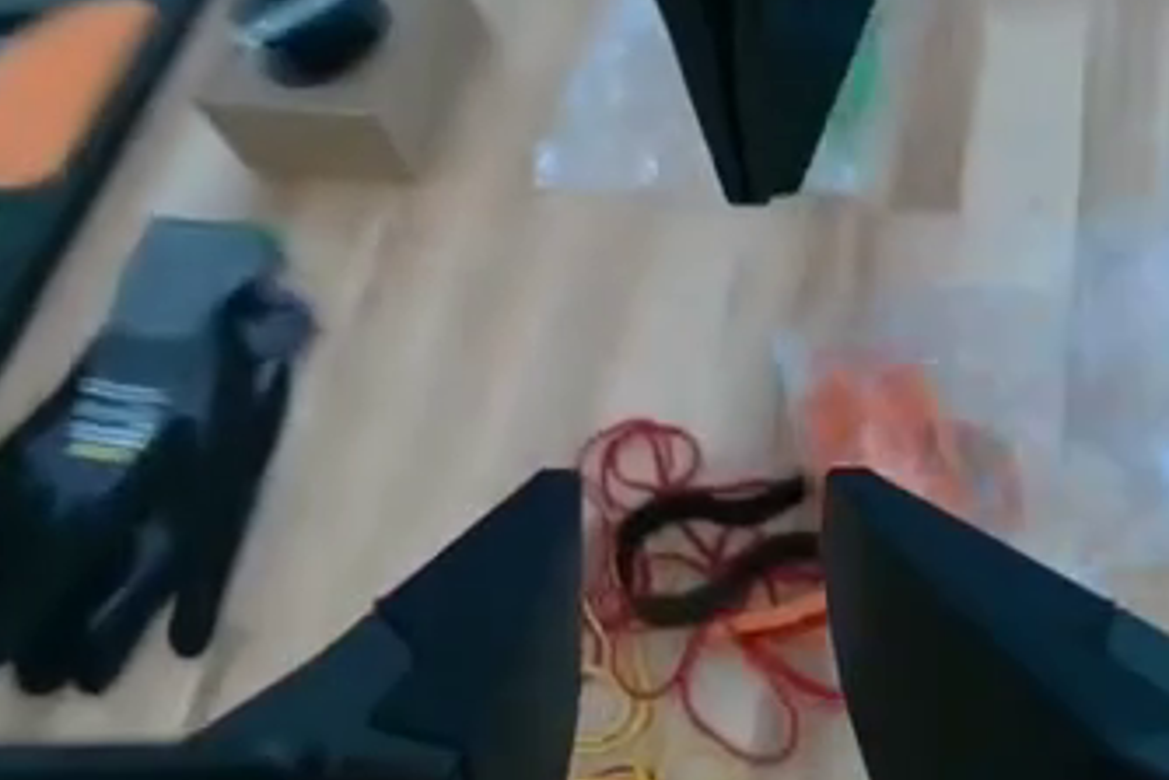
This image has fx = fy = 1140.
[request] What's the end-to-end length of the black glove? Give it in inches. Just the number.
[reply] 8.7
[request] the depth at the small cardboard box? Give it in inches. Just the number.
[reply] 21.4
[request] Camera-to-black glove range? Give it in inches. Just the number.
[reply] 19.4
